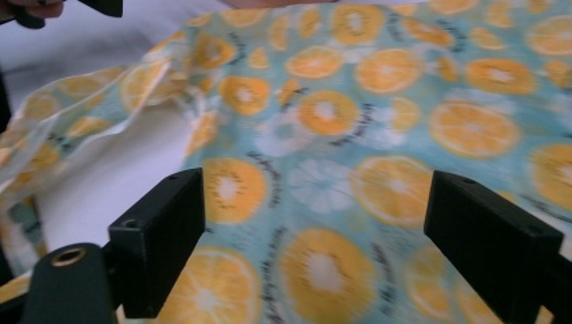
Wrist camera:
Operator: Camera distance of the spot at (208, 246), in cm? A rough figure will do.
Robot: 17 centimetres
Operator: farther from camera: the spot at (273, 165) or the spot at (397, 209)?
Robot: the spot at (273, 165)
Operator: Depth estimate for the spot at (73, 93), please. Use cm. A rough figure will do.
Robot: 22 centimetres
Operator: How much further from the camera does the spot at (96, 20) appear to be than the spot at (198, 143), in cm? A rough figure will do.
Robot: 18 centimetres
Operator: Report the depth value at the spot at (343, 165). Use cm. A rough figure will do.
Robot: 19 centimetres
Operator: Quick check: how far is the spot at (96, 20) from the spot at (198, 143), in cm? A rough figure will do.
Robot: 32 centimetres
